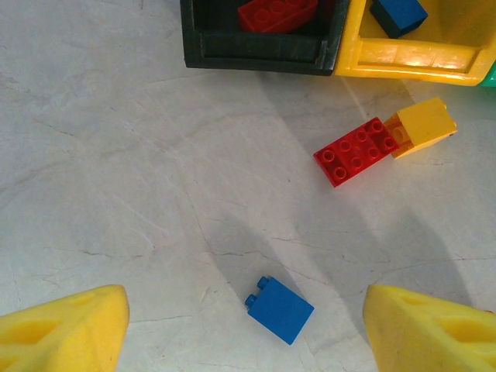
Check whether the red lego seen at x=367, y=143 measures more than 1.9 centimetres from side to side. Yes.
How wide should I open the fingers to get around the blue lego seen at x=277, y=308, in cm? ~3.8 centimetres.
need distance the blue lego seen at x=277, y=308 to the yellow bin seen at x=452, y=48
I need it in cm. ~23.7 centimetres.
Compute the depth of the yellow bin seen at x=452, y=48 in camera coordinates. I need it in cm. ~23.1 centimetres.
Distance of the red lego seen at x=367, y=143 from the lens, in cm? ~24.2 centimetres.
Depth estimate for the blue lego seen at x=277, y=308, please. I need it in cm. ~22.0 centimetres.
